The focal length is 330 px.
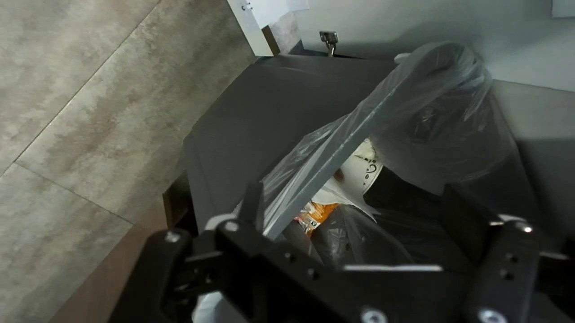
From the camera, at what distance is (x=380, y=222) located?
568 mm

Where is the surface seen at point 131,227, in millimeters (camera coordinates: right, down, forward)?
(-383, 158, 800)

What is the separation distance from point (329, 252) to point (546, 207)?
339 millimetres

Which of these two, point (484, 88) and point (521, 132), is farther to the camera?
point (521, 132)

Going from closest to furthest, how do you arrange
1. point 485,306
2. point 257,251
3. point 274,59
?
point 485,306 → point 257,251 → point 274,59

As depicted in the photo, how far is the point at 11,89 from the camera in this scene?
59.8cm

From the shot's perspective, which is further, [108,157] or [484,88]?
[108,157]

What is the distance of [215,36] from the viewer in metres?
0.711

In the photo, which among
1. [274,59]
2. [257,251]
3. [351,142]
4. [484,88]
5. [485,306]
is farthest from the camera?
[274,59]

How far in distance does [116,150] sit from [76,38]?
23.2 centimetres

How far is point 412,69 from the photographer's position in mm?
311

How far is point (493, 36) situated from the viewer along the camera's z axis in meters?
0.313

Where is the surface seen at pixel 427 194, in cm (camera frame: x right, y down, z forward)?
(23.2, 5.4, 55.2)

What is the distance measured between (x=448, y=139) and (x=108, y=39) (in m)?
0.621

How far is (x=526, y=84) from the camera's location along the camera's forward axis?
316mm

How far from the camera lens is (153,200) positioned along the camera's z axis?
0.802 meters

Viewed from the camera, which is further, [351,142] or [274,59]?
[274,59]

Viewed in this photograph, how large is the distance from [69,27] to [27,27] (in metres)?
0.063

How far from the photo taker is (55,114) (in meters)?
0.643

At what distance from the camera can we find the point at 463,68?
12.84 inches

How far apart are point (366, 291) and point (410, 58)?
293 mm

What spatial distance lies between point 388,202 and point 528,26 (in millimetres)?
353

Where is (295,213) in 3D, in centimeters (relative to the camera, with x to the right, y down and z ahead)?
(0.6, 4.8, 31.0)
